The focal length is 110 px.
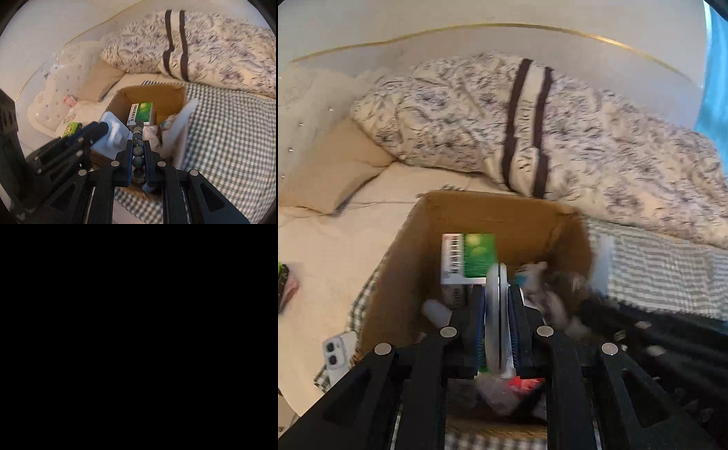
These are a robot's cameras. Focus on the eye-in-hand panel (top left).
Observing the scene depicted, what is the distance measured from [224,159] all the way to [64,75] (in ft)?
4.214

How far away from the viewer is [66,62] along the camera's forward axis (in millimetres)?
832

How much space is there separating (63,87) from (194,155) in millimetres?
1139

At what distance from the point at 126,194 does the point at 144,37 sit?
0.881 metres

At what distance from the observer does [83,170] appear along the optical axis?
0.065 meters

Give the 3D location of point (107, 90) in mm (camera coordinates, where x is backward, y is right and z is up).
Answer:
(-722, -214, 178)

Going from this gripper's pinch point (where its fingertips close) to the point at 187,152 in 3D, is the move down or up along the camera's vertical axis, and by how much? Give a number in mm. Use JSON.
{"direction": "down", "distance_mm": 71}

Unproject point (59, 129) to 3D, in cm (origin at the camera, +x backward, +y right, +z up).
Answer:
(-76.5, -70.7, -12.5)

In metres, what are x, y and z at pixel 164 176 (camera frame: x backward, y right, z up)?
(-0.061, 0.018, -0.040)

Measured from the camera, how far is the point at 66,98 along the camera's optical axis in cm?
83.3

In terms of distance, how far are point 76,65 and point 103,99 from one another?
0.612m

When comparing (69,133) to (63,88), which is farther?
(63,88)

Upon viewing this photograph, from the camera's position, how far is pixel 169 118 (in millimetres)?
323

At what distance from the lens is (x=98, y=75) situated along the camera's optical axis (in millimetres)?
770

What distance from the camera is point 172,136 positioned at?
0.615ft

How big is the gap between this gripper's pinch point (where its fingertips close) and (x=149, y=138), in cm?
14.9

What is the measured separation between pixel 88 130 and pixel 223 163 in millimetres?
329

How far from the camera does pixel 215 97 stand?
0.330 metres

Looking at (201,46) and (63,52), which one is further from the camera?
(63,52)

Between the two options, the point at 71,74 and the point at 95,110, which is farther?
the point at 71,74

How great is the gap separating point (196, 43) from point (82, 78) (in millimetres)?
1049

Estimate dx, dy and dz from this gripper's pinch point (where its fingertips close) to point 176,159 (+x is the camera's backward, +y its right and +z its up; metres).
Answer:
(-0.038, 0.067, -0.040)

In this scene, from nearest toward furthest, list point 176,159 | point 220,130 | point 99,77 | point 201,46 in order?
point 176,159
point 220,130
point 201,46
point 99,77

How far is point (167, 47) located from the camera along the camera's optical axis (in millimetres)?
564

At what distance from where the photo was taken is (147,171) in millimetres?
67

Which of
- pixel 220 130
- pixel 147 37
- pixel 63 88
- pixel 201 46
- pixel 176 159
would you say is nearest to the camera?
pixel 176 159

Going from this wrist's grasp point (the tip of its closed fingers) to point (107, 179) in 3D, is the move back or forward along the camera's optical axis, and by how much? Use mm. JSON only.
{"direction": "back", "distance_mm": 72}
